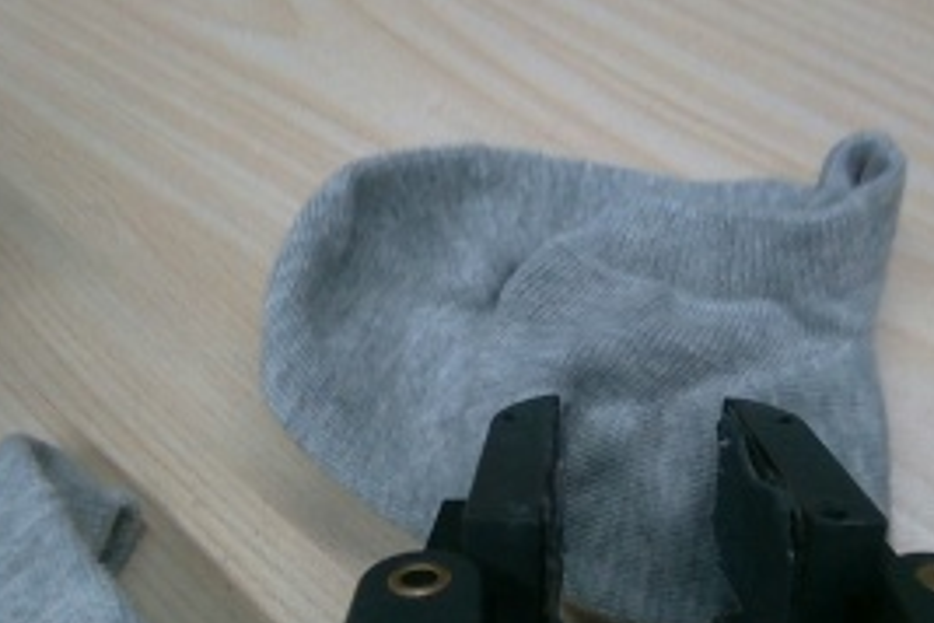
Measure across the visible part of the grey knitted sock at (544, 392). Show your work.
True size ≈ 8.2 cm
Edge pixels: (271, 402), (876, 381)
Apparent size = sqrt((876 - 271)^2 + (402 - 381)^2) = 605 px
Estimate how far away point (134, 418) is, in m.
0.129
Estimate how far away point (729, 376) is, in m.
0.097
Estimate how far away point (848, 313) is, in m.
0.103
